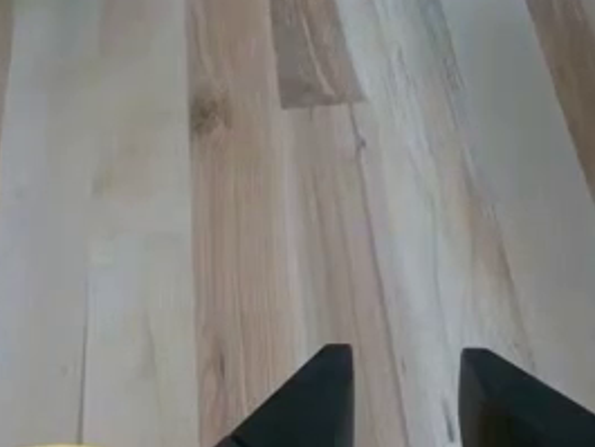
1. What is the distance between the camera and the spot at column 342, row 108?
roughly 348mm
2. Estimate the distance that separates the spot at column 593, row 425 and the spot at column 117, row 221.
roughly 273mm
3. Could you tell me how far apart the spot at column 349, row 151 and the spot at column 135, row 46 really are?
roughly 125mm
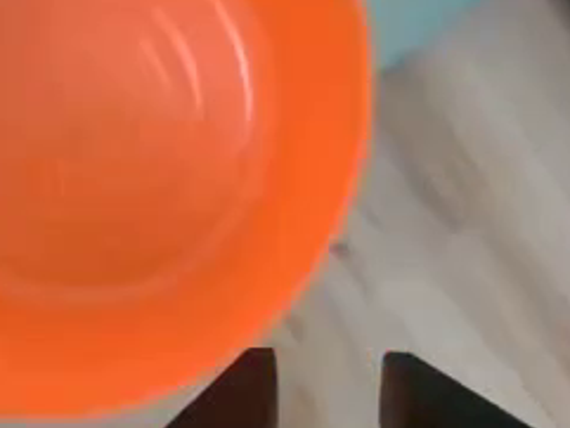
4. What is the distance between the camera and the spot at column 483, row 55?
roughly 339mm
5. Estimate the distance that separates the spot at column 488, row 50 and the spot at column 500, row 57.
roughly 6mm
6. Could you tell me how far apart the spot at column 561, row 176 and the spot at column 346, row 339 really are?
roughly 119mm
